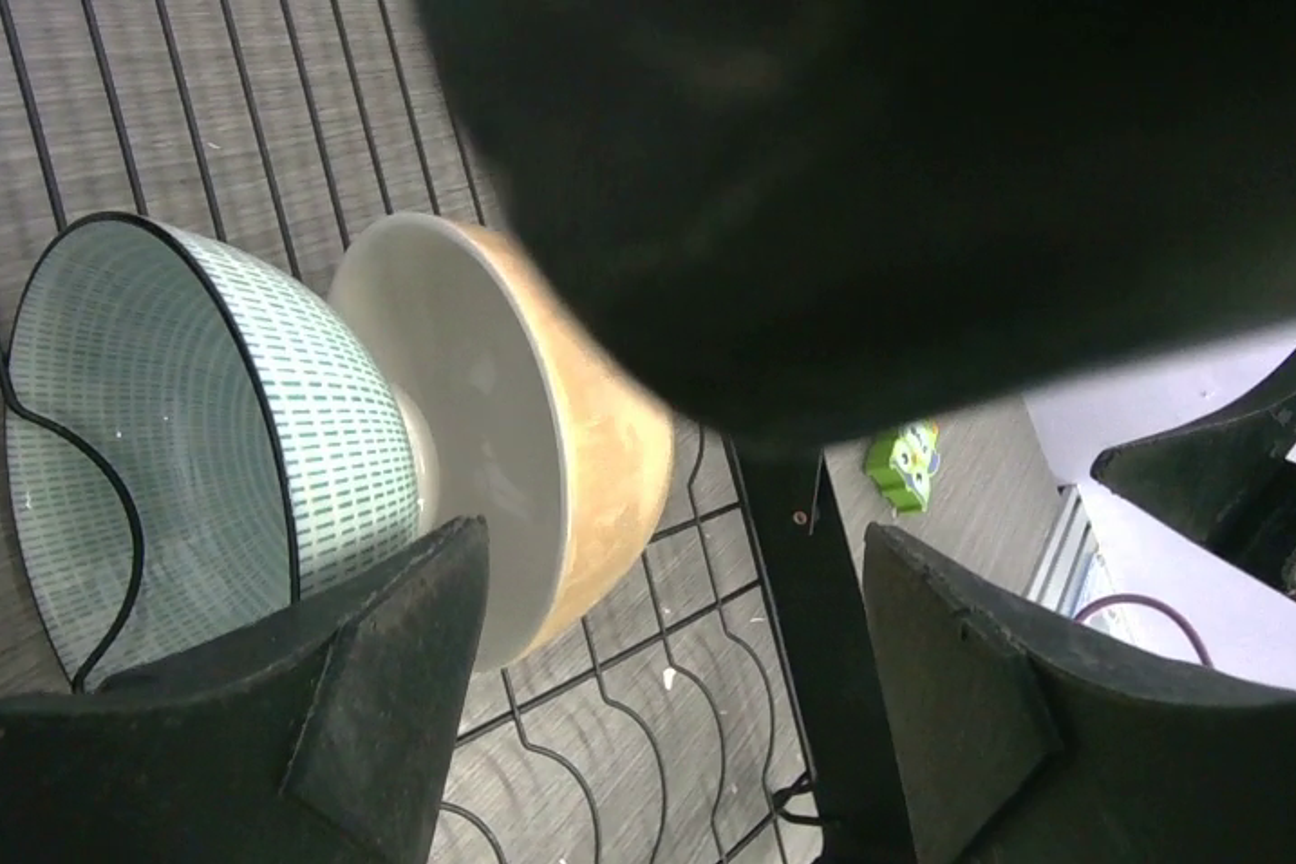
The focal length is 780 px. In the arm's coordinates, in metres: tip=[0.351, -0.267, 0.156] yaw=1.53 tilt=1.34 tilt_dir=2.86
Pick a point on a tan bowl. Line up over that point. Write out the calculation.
Tan bowl: pixel (599, 470)
Spot straight below the gripper: (583, 554)
Gap right in the image ~ -0.001 m
Gap up in the image ~ 0.017 m
Image right, in the arm's axes = (cos(yaw), sin(yaw)) = (cos(1.53), sin(1.53)) = (0.041, 0.999)
Image up, in the arm's axes = (-sin(yaw), cos(yaw)) = (-0.999, 0.041)
Move = gap right * image right + gap up * image up = -0.001 * (0.041, 0.999) + 0.017 * (-0.999, 0.041) = (-0.017, 0.000) m
Goal = tip + move = (0.351, -0.267) + (-0.017, 0.000) = (0.334, -0.267) m
Distance to move = sqrt((-0.017)**2 + 0.000**2) = 0.017 m
Lined up to begin with (within 0.02 m)? 0.017 < 0.02, so yes
